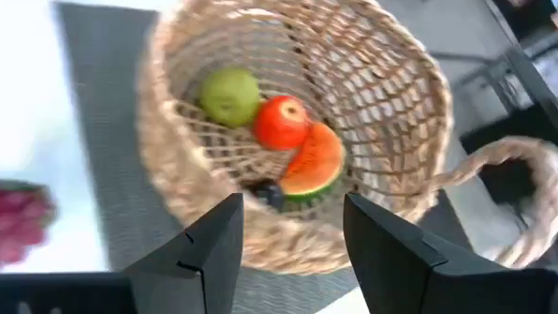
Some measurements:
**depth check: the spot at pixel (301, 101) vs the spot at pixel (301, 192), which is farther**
The spot at pixel (301, 101) sits farther back.

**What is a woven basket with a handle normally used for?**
Holding and carrying things

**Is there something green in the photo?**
Yes, there is

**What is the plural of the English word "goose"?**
Geese

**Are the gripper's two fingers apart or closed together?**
The gripper's fingers are apart.

